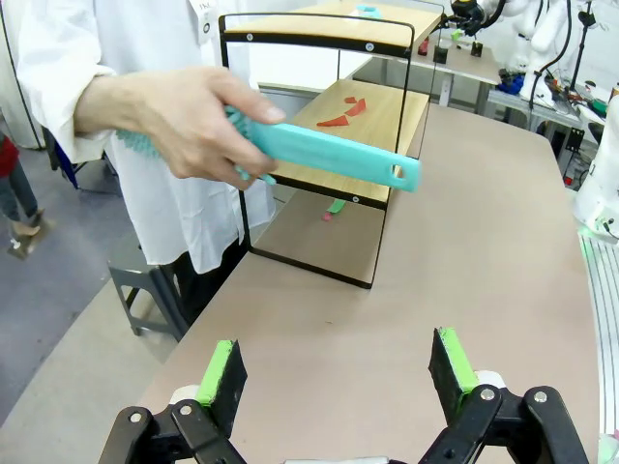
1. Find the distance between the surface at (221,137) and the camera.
0.8 ft
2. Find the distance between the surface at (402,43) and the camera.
0.9 ft
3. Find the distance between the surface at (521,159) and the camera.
2.7 ft
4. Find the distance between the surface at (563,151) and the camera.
5.7 ft
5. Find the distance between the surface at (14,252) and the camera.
5.4 ft
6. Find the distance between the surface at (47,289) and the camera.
4.8 ft
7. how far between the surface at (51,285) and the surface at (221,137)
6.0 ft
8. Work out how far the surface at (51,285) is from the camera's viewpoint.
4.9 ft
